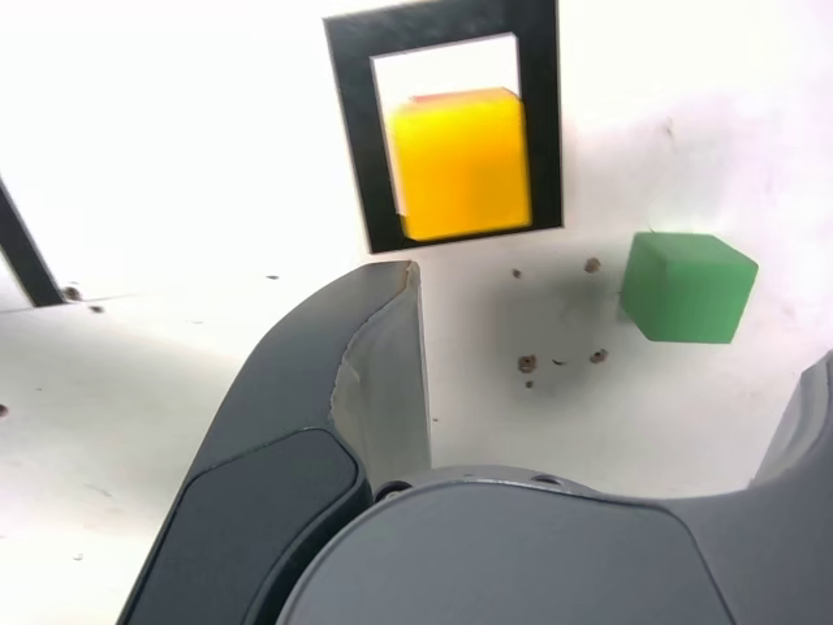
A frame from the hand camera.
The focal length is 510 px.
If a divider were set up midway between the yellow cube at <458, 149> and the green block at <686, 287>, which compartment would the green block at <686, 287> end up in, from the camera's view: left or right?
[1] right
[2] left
[1]
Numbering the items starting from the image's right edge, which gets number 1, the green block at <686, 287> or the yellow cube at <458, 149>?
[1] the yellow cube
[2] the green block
[2]
